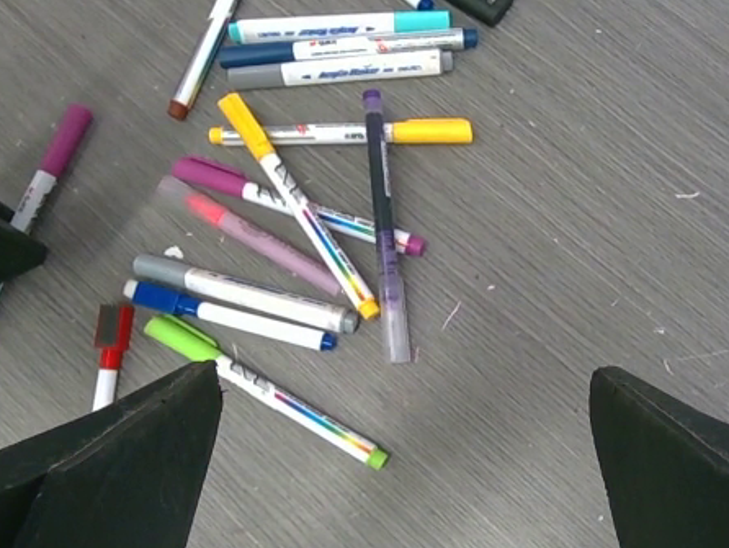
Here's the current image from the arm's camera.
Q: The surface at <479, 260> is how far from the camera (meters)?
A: Estimated at 0.330 m.
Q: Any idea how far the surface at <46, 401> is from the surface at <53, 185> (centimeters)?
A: 11.9 cm or so.
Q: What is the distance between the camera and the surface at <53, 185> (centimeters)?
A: That's 37.2 cm.
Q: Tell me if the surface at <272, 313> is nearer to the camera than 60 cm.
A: yes
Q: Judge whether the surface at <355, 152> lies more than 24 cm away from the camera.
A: yes
